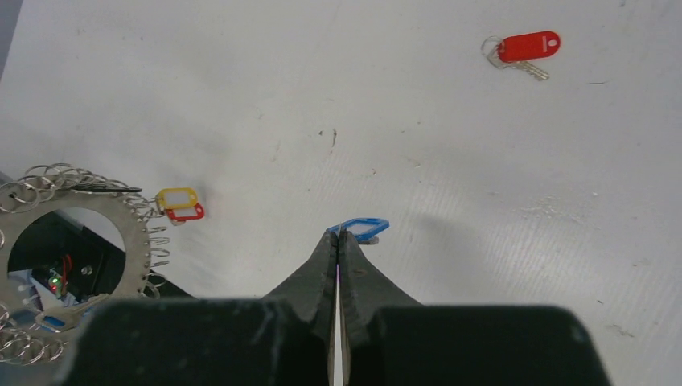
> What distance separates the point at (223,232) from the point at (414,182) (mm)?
225
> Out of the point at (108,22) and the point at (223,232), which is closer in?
point at (223,232)
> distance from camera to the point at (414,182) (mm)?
327
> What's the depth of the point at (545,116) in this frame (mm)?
291
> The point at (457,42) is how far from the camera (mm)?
319
